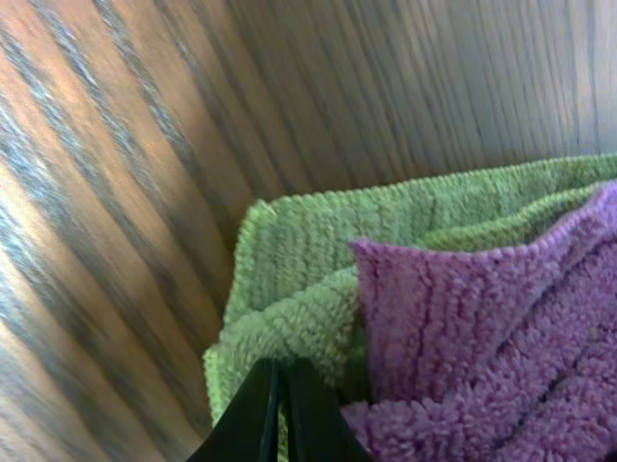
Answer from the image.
> how far away is the spot at pixel (185, 75) from the spot at pixel (609, 429)
Give it in millimeters. A rough figure will do.
It's about 123 mm.
> So how far away from us is the spot at pixel (386, 359) in this picture? Give it in millimeters. A rough figure will do.
Close to 98 mm.
> How far into the scene is the spot at pixel (149, 300), counting from the camera? Give it in millimeters. A rough figure will do.
Its depth is about 96 mm.
